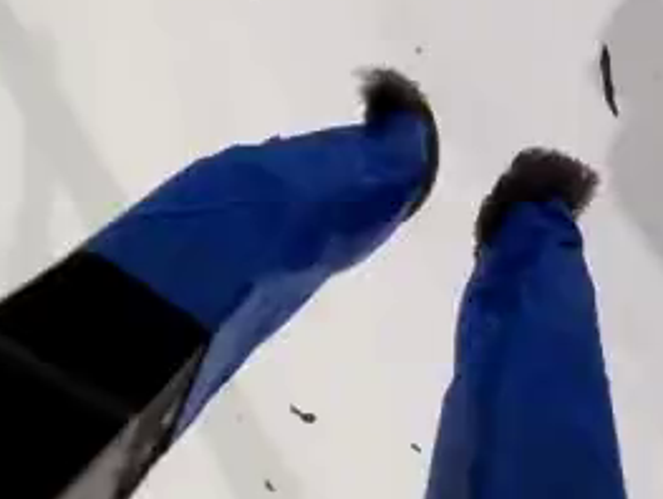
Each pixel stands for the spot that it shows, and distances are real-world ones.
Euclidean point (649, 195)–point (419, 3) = 6 cm
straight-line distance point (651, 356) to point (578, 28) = 5 cm
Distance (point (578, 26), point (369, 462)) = 11 cm
